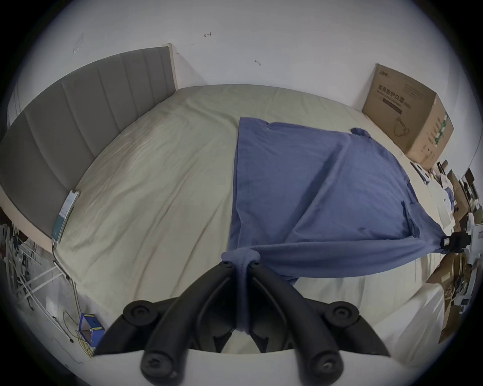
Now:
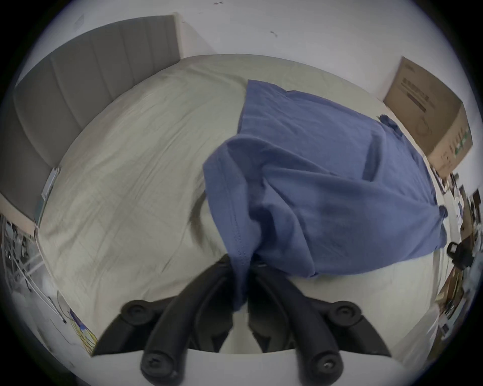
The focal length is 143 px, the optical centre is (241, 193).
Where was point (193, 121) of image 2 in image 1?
[201, 160]
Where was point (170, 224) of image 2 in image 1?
[196, 232]
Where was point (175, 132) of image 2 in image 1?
[189, 168]
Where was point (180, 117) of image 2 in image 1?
[190, 156]
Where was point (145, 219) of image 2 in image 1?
[177, 230]
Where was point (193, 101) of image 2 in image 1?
[198, 142]
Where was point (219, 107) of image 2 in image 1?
[219, 147]
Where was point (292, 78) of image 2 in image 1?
[274, 110]
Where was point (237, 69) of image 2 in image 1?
[228, 106]
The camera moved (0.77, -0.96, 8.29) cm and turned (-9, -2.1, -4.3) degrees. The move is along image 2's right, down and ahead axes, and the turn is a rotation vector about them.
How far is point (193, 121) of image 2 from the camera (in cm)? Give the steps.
In image 1: (201, 160)
Lens distortion: too large to triangulate
Estimated depth ≈ 20.0 cm
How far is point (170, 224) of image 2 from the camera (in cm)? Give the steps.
In image 1: (196, 232)
Lens distortion: too large to triangulate
Estimated depth ≈ 12.7 cm
